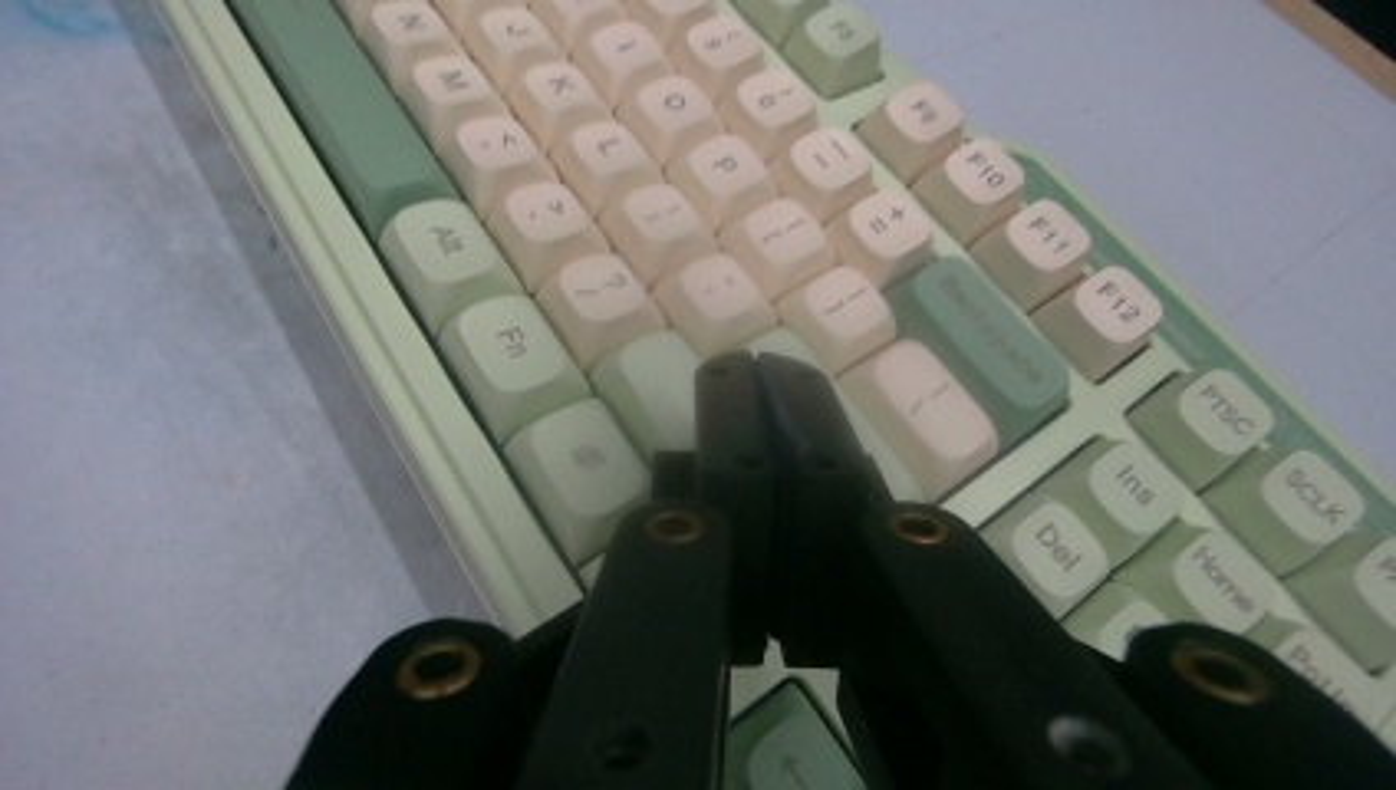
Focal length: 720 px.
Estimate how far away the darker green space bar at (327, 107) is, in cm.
13.8
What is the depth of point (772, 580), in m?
0.081
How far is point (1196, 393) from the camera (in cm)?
12.9
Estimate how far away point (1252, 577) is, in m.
0.115
